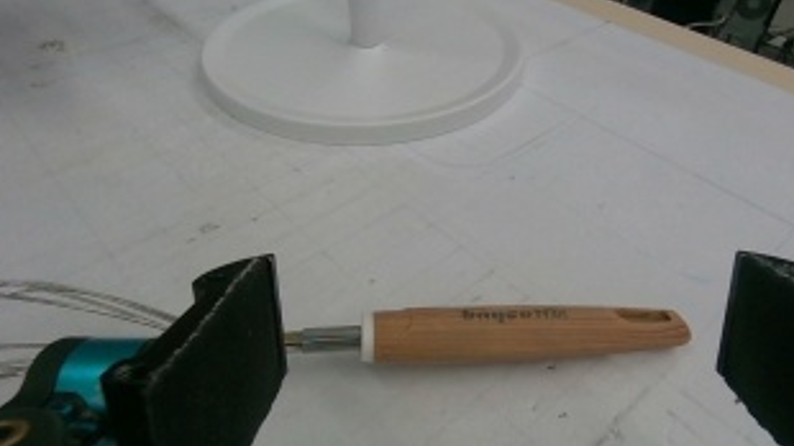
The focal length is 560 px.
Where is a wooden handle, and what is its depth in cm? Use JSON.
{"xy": [526, 334], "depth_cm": 19.3}
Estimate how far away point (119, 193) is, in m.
0.268
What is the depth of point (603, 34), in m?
0.414
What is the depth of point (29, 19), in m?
0.400
